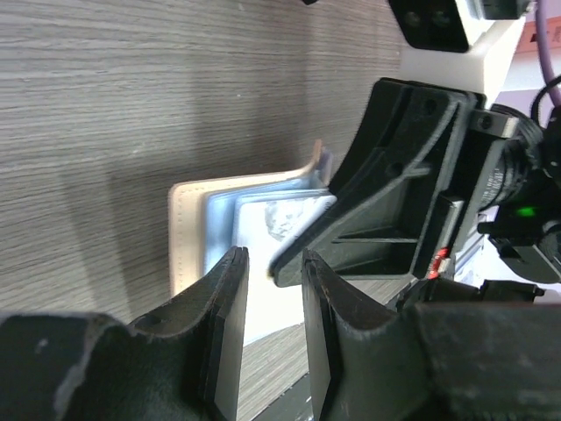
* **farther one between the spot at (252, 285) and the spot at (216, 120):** spot at (216, 120)
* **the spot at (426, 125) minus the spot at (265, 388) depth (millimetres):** -126
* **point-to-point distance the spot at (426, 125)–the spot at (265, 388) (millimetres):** 238
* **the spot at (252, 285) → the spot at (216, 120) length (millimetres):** 103
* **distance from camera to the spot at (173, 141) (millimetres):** 191
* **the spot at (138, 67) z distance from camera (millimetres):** 171
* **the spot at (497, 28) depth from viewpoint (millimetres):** 158
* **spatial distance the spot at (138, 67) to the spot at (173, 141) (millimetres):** 41
